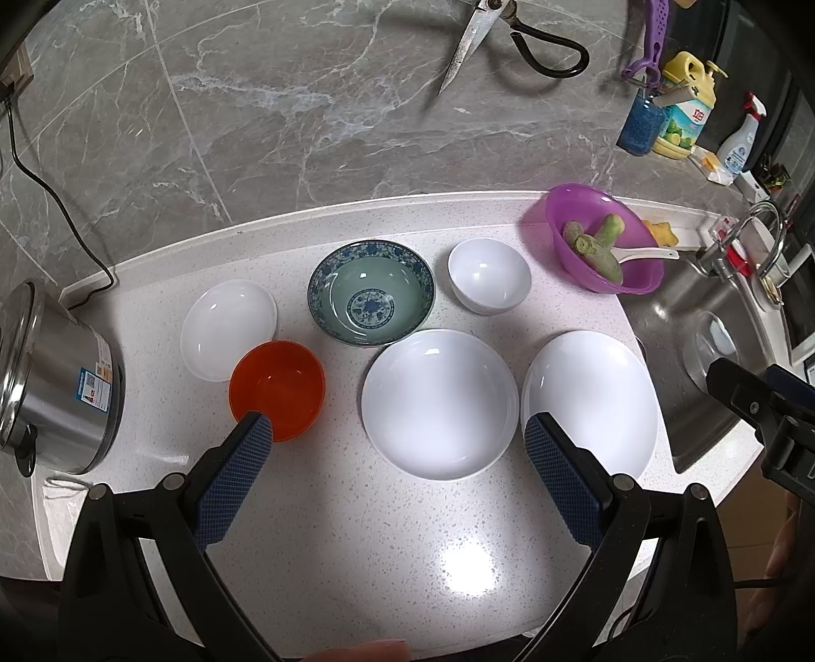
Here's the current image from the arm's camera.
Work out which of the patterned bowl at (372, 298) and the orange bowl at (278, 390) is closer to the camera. Between the patterned bowl at (372, 298) and the orange bowl at (278, 390), the lens is nearest to the orange bowl.
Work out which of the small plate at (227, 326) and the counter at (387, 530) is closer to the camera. Between the small plate at (227, 326) and the counter at (387, 530), the lens is nearest to the counter.
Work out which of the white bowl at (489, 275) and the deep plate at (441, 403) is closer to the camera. Between the white bowl at (489, 275) and the deep plate at (441, 403), the lens is nearest to the deep plate.
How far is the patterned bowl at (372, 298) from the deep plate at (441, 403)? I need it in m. The vector from the patterned bowl at (372, 298) to the deep plate at (441, 403) has a length of 0.160 m.
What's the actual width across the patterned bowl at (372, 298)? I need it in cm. To fit around the patterned bowl at (372, 298), the fingers should spread 15.4 cm.
